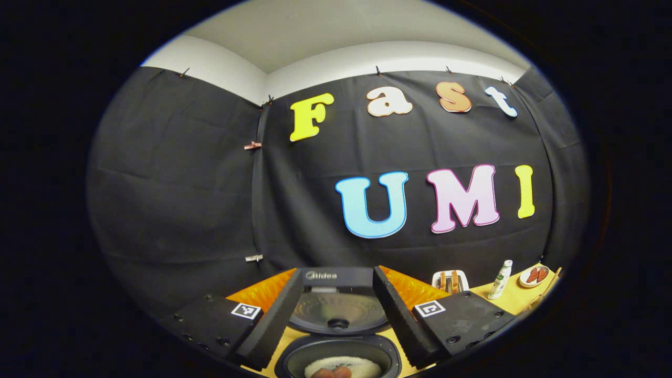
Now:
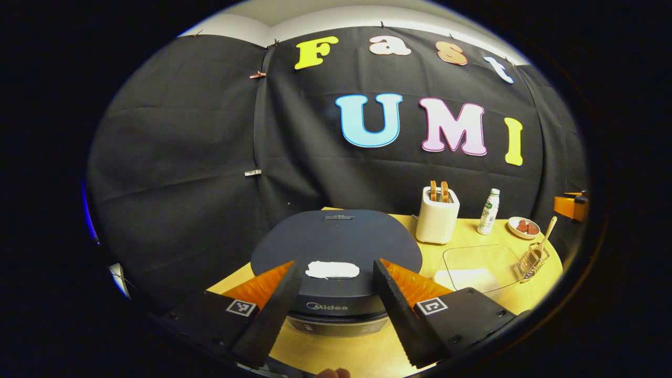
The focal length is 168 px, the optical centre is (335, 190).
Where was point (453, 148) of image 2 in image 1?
[465, 223]
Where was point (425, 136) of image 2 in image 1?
[434, 217]
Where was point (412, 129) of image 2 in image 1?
[419, 210]
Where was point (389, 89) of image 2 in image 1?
[393, 165]
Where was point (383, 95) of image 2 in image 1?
[387, 175]
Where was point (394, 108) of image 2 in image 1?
[399, 190]
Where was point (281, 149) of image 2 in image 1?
[281, 235]
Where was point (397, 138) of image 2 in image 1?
[404, 225]
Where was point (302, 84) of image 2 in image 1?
[299, 162]
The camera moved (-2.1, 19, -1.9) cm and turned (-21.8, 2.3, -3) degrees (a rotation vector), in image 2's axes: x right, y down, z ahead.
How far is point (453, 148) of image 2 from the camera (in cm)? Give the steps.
Match in image 1: (465, 223)
Lens distortion: too large to triangulate
Depth by eye ≈ 61.1 cm
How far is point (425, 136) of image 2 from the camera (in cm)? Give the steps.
Match in image 1: (434, 217)
Lens distortion: too large to triangulate
Depth by eye ≈ 64.9 cm
